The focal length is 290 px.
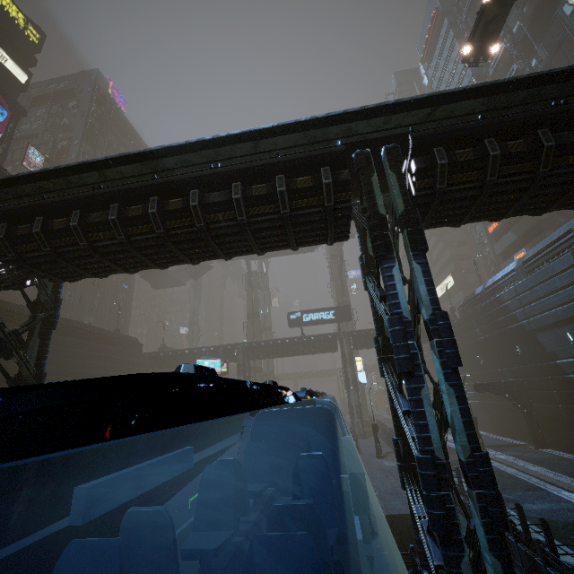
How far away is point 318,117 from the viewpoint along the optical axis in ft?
25.4

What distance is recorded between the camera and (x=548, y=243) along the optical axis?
19484 millimetres

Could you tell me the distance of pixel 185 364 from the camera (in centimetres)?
201

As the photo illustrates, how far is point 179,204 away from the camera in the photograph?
8.85m

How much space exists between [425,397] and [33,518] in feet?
36.3

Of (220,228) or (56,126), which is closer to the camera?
(220,228)

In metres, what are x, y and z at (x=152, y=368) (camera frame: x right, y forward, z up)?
(-18.32, 39.22, -11.09)

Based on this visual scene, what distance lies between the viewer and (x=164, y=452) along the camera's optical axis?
1088cm

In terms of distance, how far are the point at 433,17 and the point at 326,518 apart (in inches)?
2695

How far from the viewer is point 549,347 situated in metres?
20.2

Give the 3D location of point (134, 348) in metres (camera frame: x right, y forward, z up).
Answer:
(-19.76, 37.09, -7.94)

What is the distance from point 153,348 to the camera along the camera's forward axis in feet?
262

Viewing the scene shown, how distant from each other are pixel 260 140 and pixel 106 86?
6370cm

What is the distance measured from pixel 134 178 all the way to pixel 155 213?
67.9 inches

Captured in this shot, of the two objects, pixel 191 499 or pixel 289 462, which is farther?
pixel 191 499

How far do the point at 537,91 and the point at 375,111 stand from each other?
4270 mm

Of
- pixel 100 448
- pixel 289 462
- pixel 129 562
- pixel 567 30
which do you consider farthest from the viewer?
pixel 567 30

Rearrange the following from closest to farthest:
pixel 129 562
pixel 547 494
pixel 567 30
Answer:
pixel 129 562
pixel 547 494
pixel 567 30

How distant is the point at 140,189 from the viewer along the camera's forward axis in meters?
9.02

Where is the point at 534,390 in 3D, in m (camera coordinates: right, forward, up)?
(19.14, 22.16, -8.00)

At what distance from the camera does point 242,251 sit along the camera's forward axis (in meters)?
10.6

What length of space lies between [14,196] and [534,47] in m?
53.9

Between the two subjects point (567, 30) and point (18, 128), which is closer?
point (567, 30)
